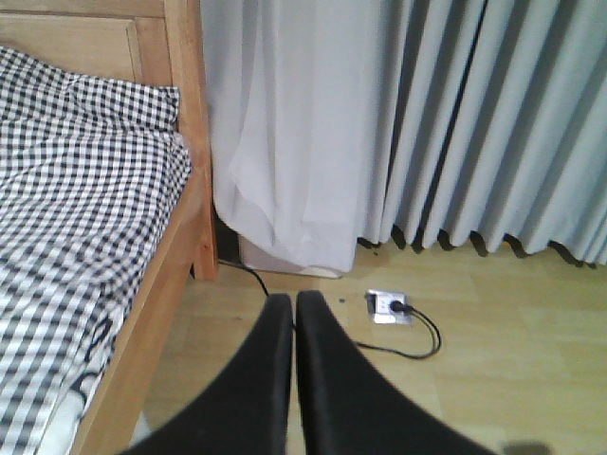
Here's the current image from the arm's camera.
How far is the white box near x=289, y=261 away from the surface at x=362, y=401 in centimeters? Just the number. 129.0
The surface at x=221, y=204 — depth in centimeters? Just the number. 126.1
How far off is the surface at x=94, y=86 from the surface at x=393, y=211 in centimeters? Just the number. 91.7
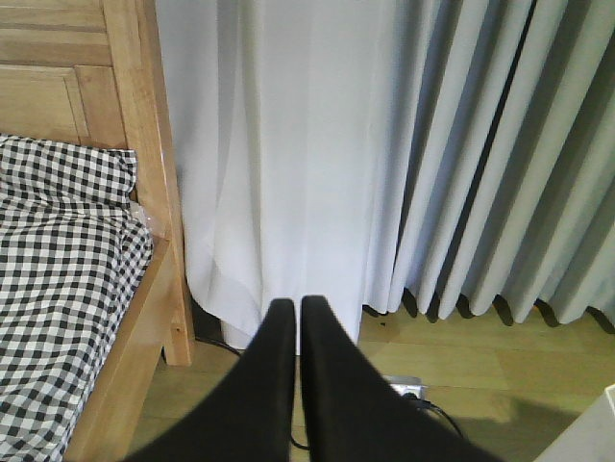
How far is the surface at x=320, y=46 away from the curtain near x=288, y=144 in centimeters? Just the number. 18.6
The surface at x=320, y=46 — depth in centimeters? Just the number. 85.5
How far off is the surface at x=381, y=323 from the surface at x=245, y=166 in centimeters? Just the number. 66.6
